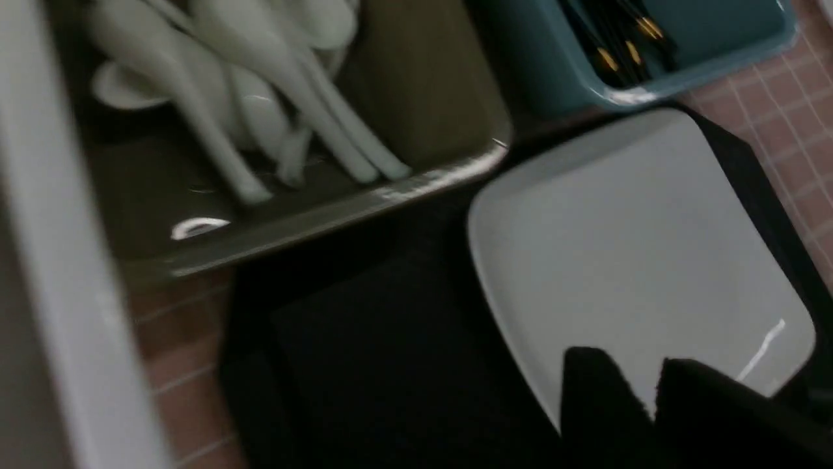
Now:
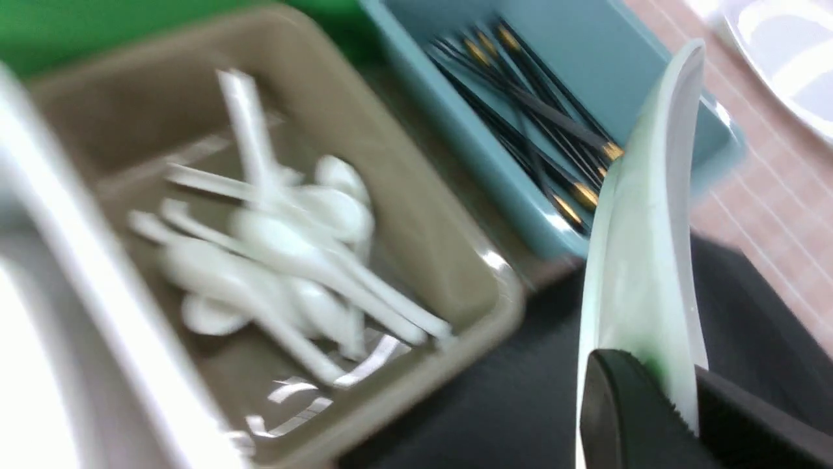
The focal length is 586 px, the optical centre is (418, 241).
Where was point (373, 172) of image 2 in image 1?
out of view
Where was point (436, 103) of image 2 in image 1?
out of view
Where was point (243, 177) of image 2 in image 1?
out of view
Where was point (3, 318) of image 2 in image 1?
out of view
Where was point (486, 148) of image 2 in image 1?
out of view
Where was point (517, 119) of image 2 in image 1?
out of view
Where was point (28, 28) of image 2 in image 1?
out of view
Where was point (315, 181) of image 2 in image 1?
out of view
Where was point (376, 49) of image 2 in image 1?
out of view
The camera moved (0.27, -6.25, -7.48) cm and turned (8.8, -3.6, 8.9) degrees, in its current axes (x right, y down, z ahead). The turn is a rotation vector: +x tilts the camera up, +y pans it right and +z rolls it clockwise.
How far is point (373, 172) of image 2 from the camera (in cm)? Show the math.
Same point in image 1: out of view, so can't triangulate
Estimated depth ≈ 48.3 cm
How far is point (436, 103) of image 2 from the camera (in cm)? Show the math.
Same point in image 1: out of view, so can't triangulate
Estimated depth ≈ 50.4 cm
